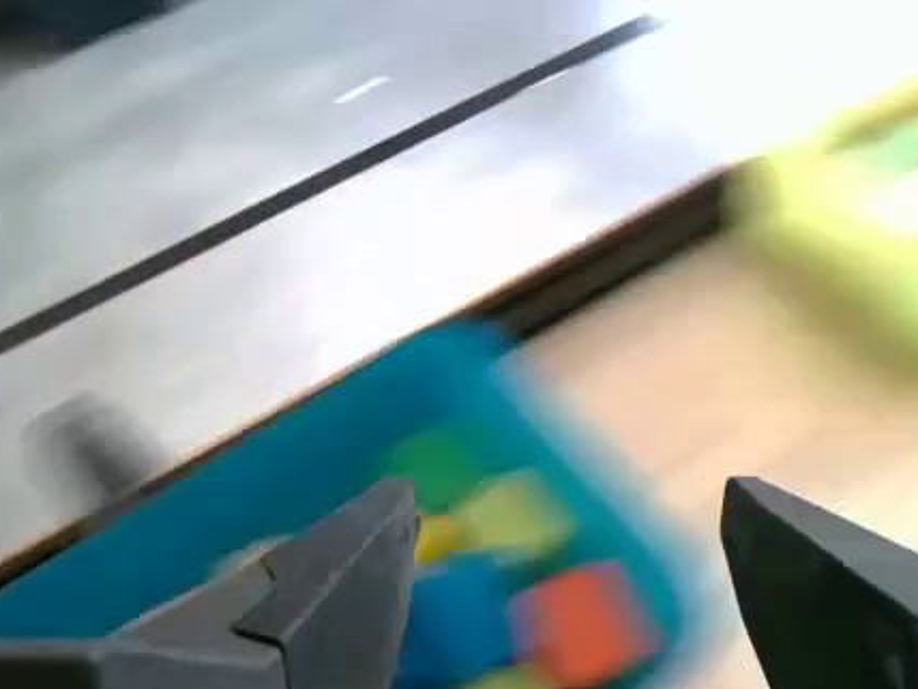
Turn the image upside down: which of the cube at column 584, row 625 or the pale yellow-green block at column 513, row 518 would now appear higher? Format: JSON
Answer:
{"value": "the cube"}
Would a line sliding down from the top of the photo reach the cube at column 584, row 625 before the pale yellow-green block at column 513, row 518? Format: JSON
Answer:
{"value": "no"}
